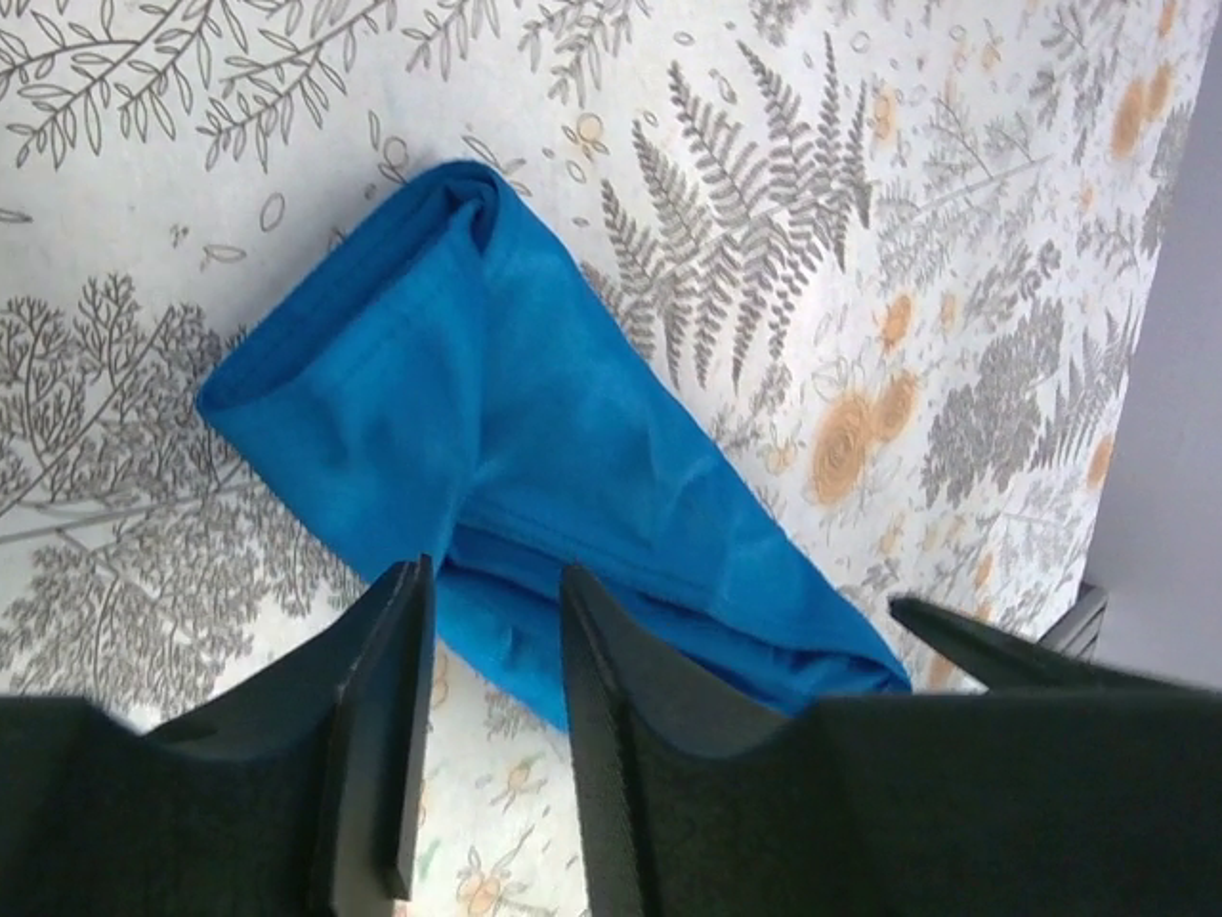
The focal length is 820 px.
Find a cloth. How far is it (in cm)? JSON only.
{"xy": [440, 402], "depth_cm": 16.4}
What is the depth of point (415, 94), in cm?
16.9
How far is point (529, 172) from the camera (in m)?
0.193
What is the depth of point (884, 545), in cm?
37.3
